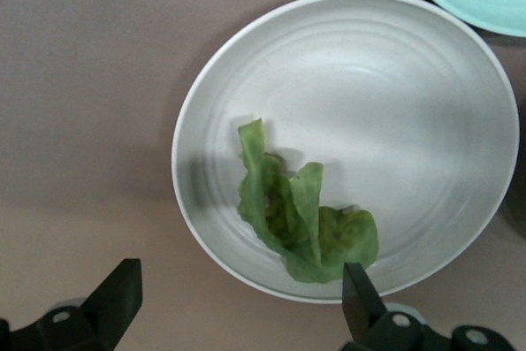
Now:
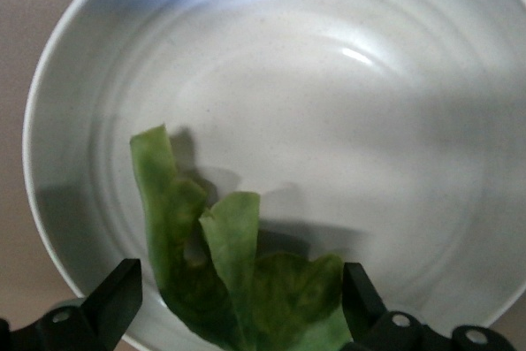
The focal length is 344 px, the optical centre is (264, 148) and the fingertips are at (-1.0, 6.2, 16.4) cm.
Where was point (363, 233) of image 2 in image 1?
[382, 195]
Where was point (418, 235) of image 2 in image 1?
[417, 197]
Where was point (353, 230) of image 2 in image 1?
[375, 192]
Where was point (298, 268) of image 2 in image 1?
[338, 216]
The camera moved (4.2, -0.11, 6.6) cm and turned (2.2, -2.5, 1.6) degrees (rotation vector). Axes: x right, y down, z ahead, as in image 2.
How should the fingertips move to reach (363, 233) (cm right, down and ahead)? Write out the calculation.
Match in image 1: (382, 195)
Lens distortion: small
With the camera's turn undone = (382, 195) rotated by (-2.2, 2.5, -1.6) degrees = (401, 206)
Shift in x = 401 - 363 = 38 px
Pixels from centre = 401 - 264 = 137 px
Depth = (focal length · move right - pixels from centre · move ahead) / shift = (344 · 4.2 - 137 · 6.6) / 38 = (1444.8 - 904.2) / 38 = 540.6 / 38 = 14.2 cm
Right of the camera = (x - centre x) · depth / focal length = (363 - 264) · 14.2 / 344 = 4.1 cm
Down from the camera = (y - centre y) · depth / focal length = (233 - 148) · 14.2 / 344 = 3.5 cm
From the fingertips = (right, down, depth) - fingertips = (4.1, 3.5, 14.2) - (-1.0, 6.2, 16.4) = (5.1, -2.7, -2.2) cm
Would the fingertips close on that exact spot? no
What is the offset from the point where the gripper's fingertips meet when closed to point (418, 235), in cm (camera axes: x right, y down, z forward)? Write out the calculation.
Match in image 1: (417, 197)
Lens distortion: small
With the camera's turn undone = (417, 197) rotated by (-2.2, 2.5, -1.6) degrees = (438, 207)
Shift in y = 207 - 235 = -28 px
Pixels from centre = 207 - 148 = 59 px
Depth = (focal length · move down - pixels from centre · move ahead) / shift = (344 · (-0.11) - 59 · 6.6) / (-28) = (-37.84 - 389.4) / (-28) = -427.24 / (-28) = 15.3 cm
Right of the camera = (x - centre x) · depth / focal length = (418 - 264) · 15.3 / 344 = 6.8 cm
Down from the camera = (y - centre y) · depth / focal length = (235 - 148) · 15.3 / 344 = 3.9 cm
From the fingertips = (right, down, depth) - fingertips = (6.8, 3.9, 15.3) - (-1.0, 6.2, 16.4) = (7.8, -2.3, -1.1) cm
Would the fingertips close on that exact spot? no
